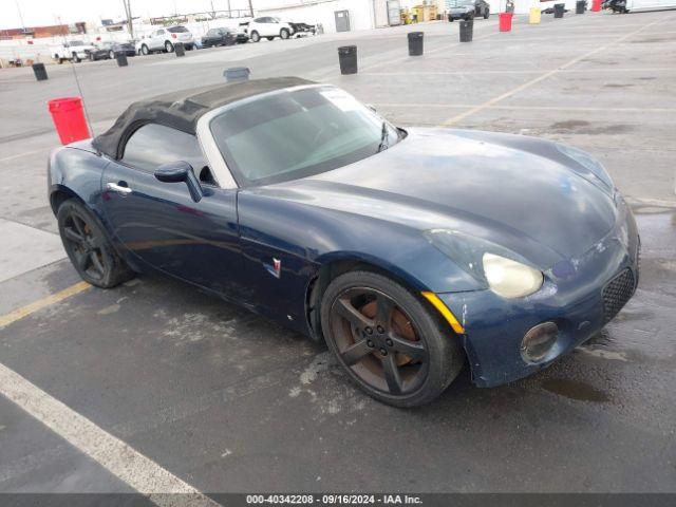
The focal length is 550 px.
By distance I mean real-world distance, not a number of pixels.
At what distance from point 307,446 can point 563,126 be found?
21.7ft

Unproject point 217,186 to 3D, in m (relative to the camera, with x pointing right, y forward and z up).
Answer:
(-0.67, 3.04, 0.37)

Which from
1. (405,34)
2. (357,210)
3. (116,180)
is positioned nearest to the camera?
(357,210)

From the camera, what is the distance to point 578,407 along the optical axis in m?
2.47

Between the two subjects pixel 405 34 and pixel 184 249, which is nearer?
pixel 184 249

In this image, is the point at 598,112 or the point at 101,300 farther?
the point at 598,112

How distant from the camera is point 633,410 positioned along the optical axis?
241 cm

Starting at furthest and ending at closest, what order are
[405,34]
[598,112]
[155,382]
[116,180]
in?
[405,34] → [598,112] → [116,180] → [155,382]

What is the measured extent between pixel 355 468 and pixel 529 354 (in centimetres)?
87

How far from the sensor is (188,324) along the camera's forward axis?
142 inches

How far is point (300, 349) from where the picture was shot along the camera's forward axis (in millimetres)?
3172

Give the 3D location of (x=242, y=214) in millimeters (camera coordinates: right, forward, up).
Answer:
(-501, 2859, 202)

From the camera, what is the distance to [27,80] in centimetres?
2634

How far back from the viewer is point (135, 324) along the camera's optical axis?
146 inches

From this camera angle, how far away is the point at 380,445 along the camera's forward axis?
2.40 metres

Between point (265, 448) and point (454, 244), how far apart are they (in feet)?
4.08

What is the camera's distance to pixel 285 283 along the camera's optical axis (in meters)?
2.77

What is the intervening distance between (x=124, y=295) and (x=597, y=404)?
10.8ft

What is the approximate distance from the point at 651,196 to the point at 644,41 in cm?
1434

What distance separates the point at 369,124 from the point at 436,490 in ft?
7.74

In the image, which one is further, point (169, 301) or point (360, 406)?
point (169, 301)

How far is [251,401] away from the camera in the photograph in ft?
9.14

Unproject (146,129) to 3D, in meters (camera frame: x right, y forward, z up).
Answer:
(-1.27, 3.62, 0.82)
